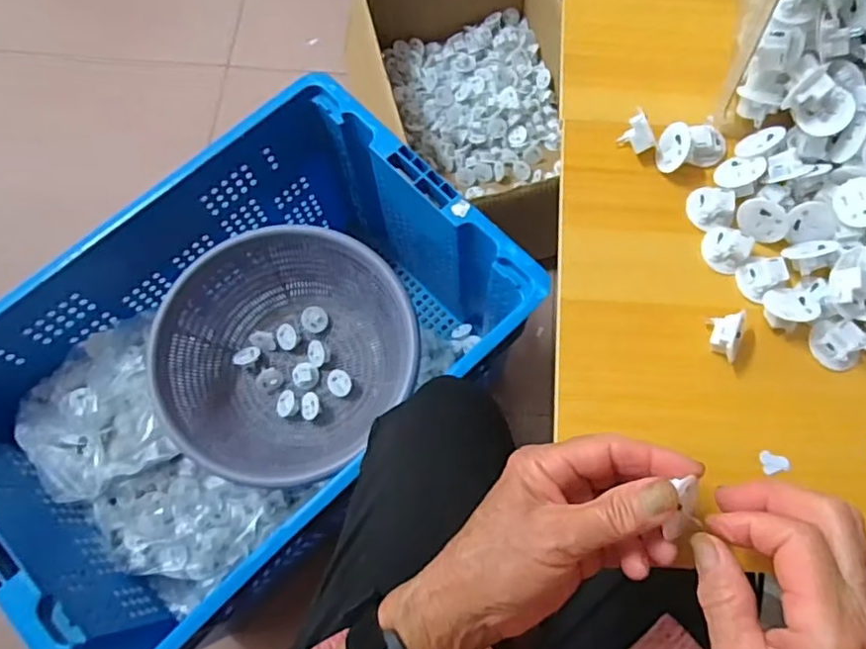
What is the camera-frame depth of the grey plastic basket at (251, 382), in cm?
74.4
